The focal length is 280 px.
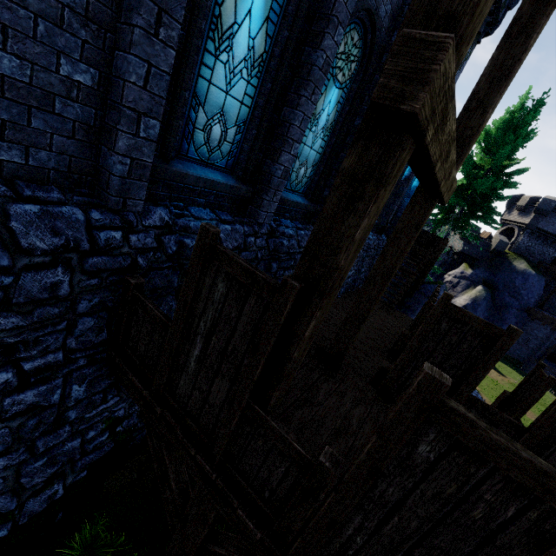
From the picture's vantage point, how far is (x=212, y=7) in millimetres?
3555

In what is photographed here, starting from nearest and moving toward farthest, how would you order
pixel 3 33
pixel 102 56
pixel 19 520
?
pixel 3 33 < pixel 102 56 < pixel 19 520

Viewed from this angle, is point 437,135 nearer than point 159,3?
Yes

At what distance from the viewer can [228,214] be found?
564cm

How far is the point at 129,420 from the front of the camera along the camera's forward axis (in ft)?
15.1

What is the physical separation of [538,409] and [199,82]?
105 ft

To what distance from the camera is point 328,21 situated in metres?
4.64

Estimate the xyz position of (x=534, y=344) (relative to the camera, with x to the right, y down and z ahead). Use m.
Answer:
(29.30, 7.59, 31.73)

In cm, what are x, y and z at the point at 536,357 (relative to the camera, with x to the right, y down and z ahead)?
(2942, 905, 3164)

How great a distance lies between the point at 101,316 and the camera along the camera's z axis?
3596 mm

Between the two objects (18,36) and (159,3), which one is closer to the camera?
(18,36)

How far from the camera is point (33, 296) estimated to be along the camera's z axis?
9.32 ft

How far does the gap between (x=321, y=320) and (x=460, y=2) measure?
81.8 inches

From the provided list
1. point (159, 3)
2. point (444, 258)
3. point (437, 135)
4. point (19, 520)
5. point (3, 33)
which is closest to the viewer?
point (437, 135)

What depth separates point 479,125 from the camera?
374cm

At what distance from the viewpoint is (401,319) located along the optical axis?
518 inches

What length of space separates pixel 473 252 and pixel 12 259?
4329 centimetres

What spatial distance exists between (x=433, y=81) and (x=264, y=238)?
5.10 metres

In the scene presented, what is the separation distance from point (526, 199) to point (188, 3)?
44.8 meters

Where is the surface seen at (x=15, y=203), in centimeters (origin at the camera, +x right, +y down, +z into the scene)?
(-252, -71, 267)

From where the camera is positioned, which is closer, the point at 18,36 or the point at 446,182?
the point at 18,36

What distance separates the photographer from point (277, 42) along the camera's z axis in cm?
451

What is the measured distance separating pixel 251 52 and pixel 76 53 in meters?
2.54
